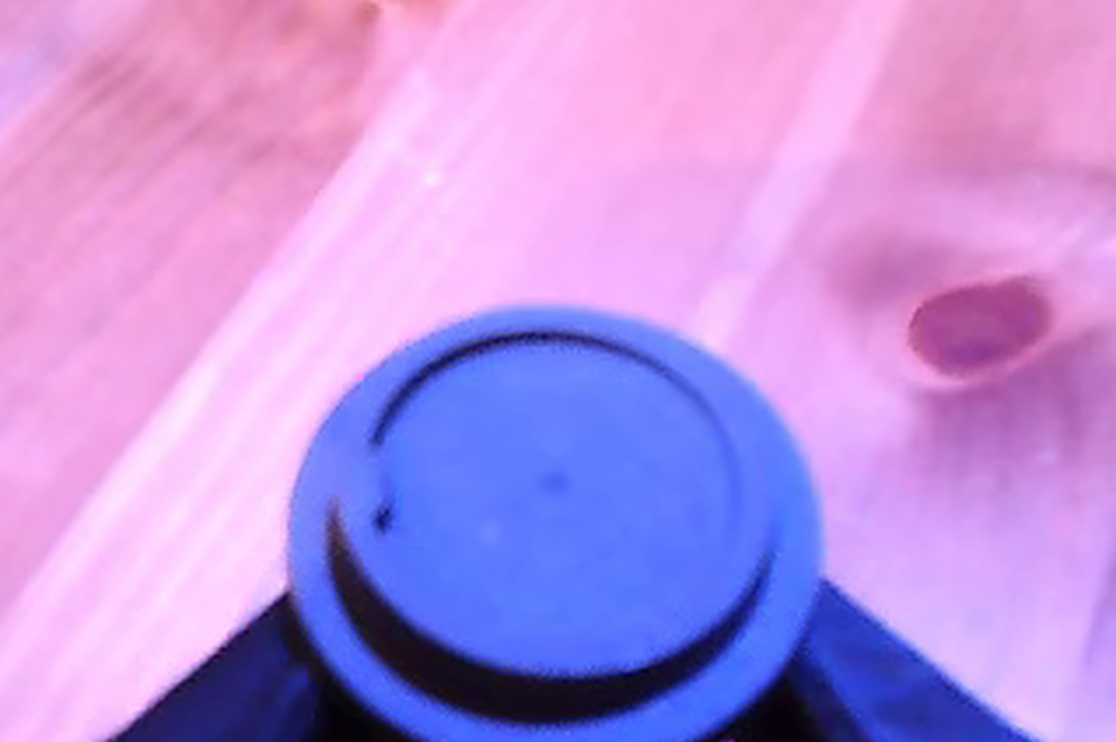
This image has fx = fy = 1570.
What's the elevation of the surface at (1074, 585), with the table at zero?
0 mm
